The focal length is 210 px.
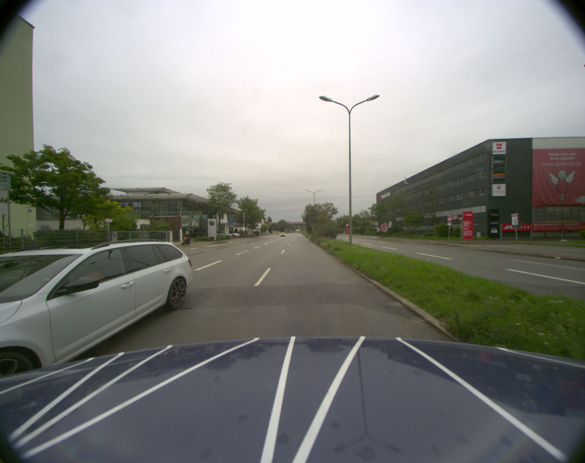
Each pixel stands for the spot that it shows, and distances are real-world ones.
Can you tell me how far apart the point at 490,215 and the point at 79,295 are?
35001 mm

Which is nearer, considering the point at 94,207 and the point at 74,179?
the point at 74,179

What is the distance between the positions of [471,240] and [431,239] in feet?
14.2

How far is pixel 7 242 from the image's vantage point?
403 inches

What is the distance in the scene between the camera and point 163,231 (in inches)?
868

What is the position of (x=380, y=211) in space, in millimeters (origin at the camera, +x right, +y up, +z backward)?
(20511, 5352, -48746)

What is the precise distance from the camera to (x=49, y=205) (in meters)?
11.5

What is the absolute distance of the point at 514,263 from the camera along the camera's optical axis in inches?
376

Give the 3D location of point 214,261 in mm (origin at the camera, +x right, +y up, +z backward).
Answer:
(-4846, -1676, -12638)

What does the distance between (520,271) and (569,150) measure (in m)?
32.5

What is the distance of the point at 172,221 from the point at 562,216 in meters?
46.8

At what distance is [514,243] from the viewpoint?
16756mm

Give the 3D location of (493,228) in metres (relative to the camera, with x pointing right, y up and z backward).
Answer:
(24.36, 0.69, -24.99)

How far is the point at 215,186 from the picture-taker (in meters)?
36.1

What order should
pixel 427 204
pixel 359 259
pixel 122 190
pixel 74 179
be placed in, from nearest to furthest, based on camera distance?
1. pixel 359 259
2. pixel 74 179
3. pixel 427 204
4. pixel 122 190

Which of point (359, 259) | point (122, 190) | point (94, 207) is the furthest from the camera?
point (122, 190)

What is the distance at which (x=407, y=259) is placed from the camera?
26.2ft

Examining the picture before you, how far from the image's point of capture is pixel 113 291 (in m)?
2.86

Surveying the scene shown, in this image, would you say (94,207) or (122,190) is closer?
(94,207)

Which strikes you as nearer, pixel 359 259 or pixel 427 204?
pixel 359 259

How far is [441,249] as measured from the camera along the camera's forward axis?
1568cm

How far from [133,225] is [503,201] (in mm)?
43694

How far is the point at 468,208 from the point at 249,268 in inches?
1292
